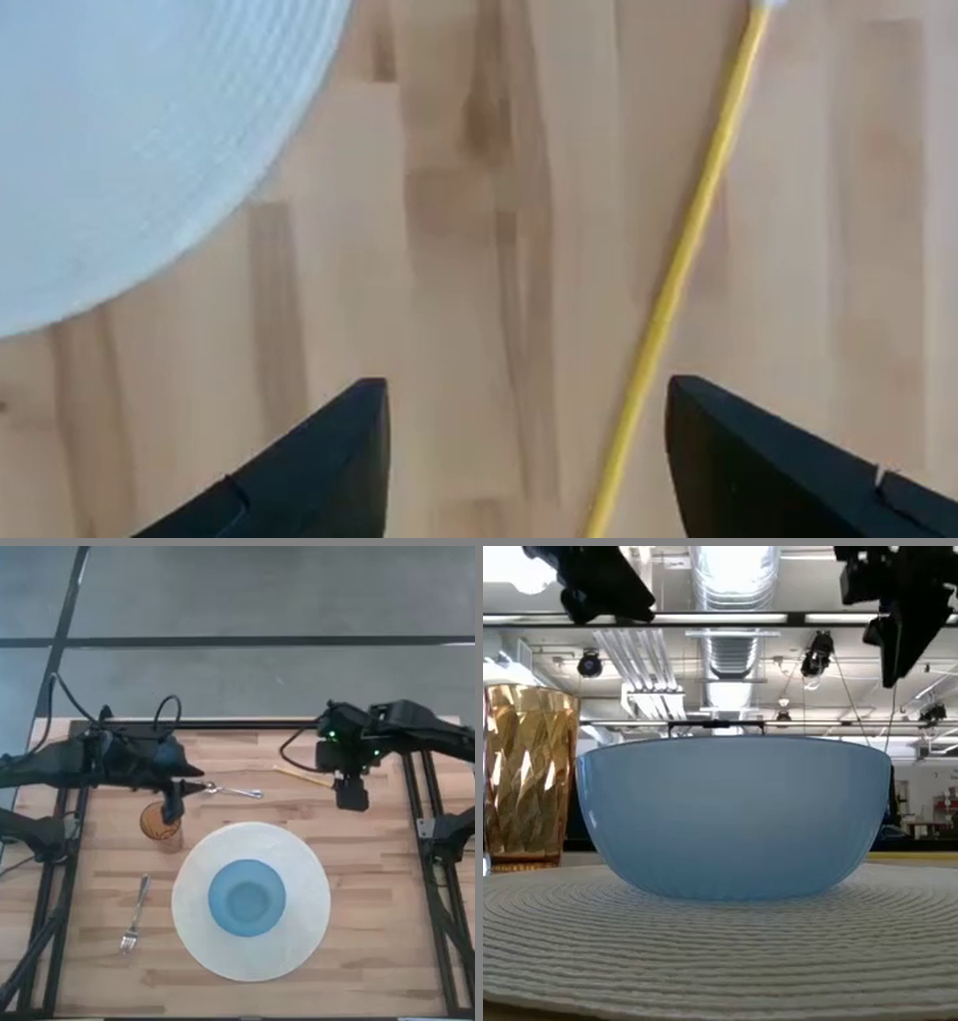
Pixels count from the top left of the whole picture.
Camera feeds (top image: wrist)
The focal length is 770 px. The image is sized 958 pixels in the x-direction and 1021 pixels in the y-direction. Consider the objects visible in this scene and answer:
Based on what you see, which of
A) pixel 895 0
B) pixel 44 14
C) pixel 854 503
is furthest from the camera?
pixel 895 0

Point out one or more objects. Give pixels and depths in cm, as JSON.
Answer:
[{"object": "yellow stick", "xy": [668, 305], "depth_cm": 31.7}]

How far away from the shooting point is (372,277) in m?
0.309

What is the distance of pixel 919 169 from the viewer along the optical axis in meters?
0.325

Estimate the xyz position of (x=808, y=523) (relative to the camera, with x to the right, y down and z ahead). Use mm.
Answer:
(31, 24, 71)

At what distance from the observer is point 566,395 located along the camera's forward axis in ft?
1.044

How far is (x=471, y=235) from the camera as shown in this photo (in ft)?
1.021

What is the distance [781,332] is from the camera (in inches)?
12.77

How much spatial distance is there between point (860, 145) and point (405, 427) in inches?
8.74

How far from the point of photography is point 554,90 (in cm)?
31.0

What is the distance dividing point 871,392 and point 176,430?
29.1cm

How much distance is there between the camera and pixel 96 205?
29.6cm

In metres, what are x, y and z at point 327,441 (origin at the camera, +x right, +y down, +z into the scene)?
(-0.016, 0.019, 0.082)

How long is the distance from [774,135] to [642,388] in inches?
4.63

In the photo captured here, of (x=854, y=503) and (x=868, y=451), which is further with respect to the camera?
(x=868, y=451)

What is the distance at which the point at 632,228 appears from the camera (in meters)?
0.316

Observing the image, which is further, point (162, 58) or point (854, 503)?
point (162, 58)

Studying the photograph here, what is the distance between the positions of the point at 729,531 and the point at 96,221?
0.911 feet
